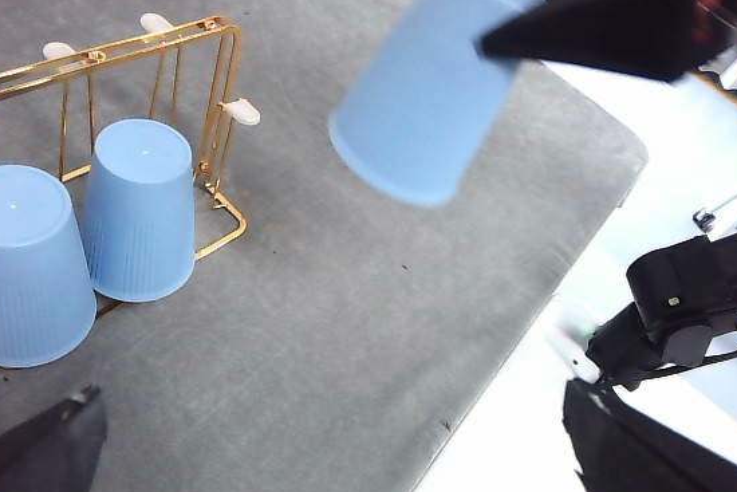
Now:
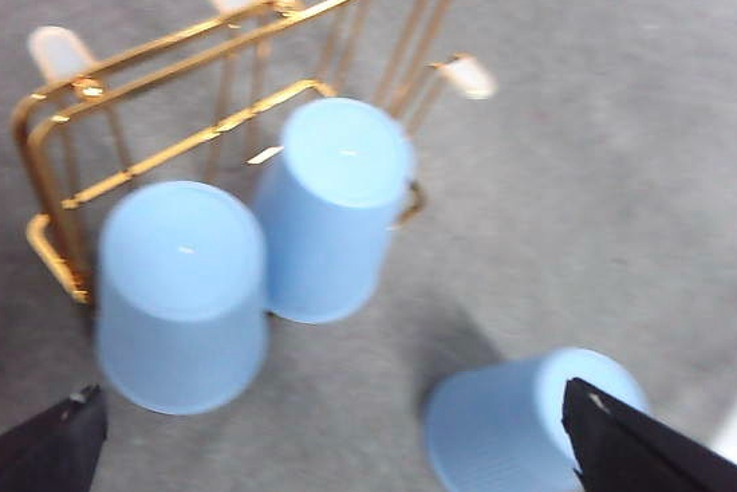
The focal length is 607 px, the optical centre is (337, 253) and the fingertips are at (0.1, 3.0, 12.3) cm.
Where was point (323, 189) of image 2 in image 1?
[126, 173]
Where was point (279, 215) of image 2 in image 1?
[97, 205]
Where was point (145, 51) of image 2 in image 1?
out of view
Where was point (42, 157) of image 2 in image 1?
out of view
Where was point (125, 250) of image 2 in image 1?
out of view
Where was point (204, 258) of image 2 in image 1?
[26, 209]
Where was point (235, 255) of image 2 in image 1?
[50, 208]
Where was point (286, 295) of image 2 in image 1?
[108, 274]
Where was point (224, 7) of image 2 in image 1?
[55, 59]
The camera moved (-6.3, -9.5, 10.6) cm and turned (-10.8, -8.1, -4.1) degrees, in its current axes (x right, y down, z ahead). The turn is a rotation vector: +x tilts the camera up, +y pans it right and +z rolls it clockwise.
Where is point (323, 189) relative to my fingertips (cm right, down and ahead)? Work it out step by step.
In image 1: (126, 173)
Lens distortion: small
Corrected for the turn = (126, 173) rotated by (10.8, 8.1, 4.1) degrees = (222, 45)
Disparity in y = 45 - 189 = -144 px
Pixels from centre = 45 - 253 = -208 px
Depth = (focal length · move down - pixels from centre · move ahead) / disparity = (607 · (-9.5) - (-208) · 10.6) / (-144) = (-5766.5 - (-2204.8)) / (-144) = -3561.7 / (-144) = 24.7 cm
Right of the camera = (x - centre x) · depth / focal length = (323 - 337) · 24.7 / 607 = -0.6 cm
Down from the camera = (y - centre y) · depth / focal length = (189 - 253) · 24.7 / 607 = -2.6 cm
From the fingertips = (right, down, depth) - fingertips = (-0.6, -2.6, 24.7) - (0.1, 3.0, 12.3) = (-0.7, -5.6, 12.4) cm
Between the fingers? no
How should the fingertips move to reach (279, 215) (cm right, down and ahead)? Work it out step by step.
In image 1: (97, 205)
Lens distortion: small
Corrected for the turn = (97, 205) rotated by (10.8, 8.1, 4.1) degrees = (193, 77)
Disparity in y = 77 - 215 = -138 px
Pixels from centre = 77 - 253 = -176 px
Depth = (focal length · move down - pixels from centre · move ahead) / disparity = (607 · (-9.5) - (-176) · 10.6) / (-138) = (-5766.5 - (-1865.6)) / (-138) = -3900.9 / (-138) = 28.3 cm
Right of the camera = (x - centre x) · depth / focal length = (279 - 337) · 28.3 / 607 = -2.7 cm
Down from the camera = (y - centre y) · depth / focal length = (215 - 253) · 28.3 / 607 = -1.8 cm
From the fingertips = (right, down, depth) - fingertips = (-2.7, -1.8, 28.3) - (0.1, 3.0, 12.3) = (-2.8, -4.8, 16.0) cm
Between the fingers? no
